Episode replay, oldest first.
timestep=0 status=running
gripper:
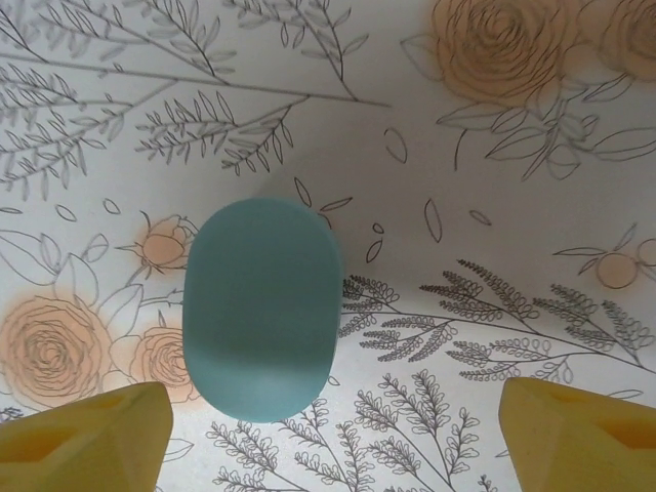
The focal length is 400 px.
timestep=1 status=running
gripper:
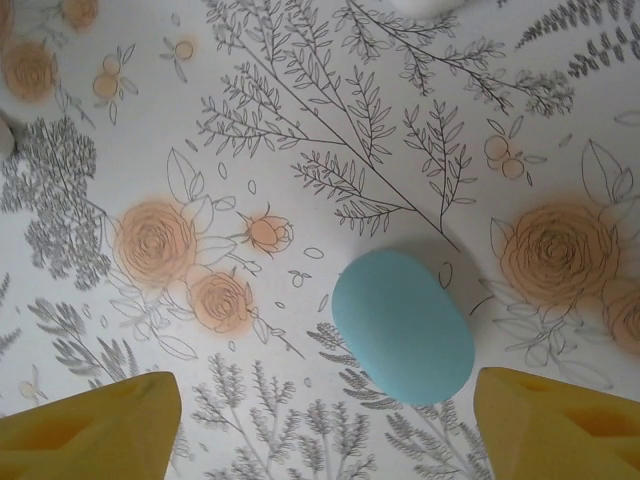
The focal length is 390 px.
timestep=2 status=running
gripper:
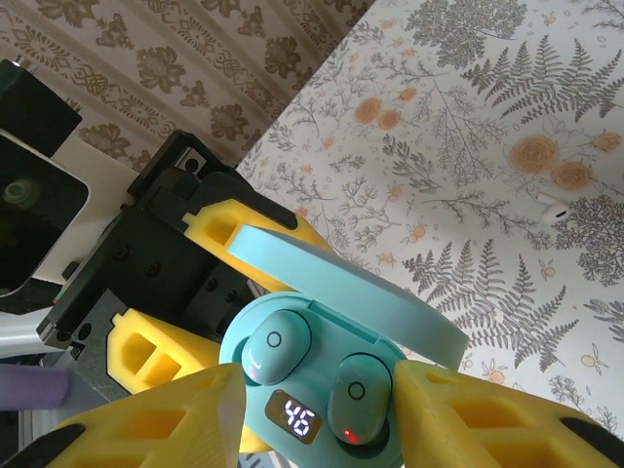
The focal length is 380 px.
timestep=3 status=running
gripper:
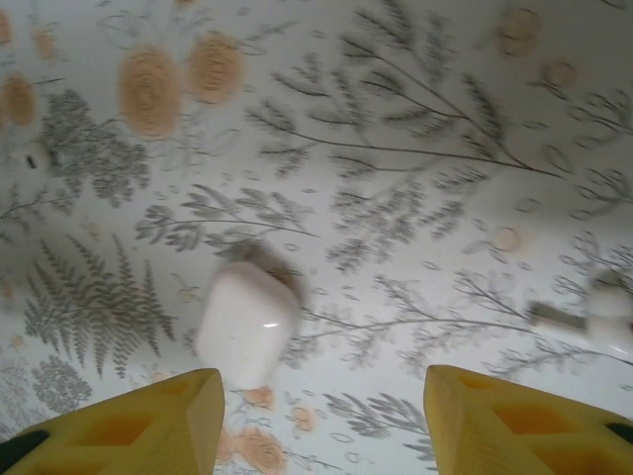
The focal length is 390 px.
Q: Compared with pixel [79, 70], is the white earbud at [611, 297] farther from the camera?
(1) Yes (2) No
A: (2)
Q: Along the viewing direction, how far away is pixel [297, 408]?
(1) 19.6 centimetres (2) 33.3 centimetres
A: (1)
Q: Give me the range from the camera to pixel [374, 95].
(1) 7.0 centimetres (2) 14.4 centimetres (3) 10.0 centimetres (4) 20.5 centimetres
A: (2)
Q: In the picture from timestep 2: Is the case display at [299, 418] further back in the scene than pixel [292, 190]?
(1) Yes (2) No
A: (2)
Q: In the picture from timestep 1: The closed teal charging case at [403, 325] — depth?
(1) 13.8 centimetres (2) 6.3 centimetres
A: (1)
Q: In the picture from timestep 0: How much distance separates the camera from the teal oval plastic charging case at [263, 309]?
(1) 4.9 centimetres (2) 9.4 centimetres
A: (2)
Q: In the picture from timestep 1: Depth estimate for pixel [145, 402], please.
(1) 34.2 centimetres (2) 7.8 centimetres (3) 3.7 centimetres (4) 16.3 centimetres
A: (2)
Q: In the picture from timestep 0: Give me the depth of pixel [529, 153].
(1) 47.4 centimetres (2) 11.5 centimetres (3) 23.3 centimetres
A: (2)
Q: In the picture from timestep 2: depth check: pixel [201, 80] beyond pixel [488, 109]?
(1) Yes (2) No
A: (1)
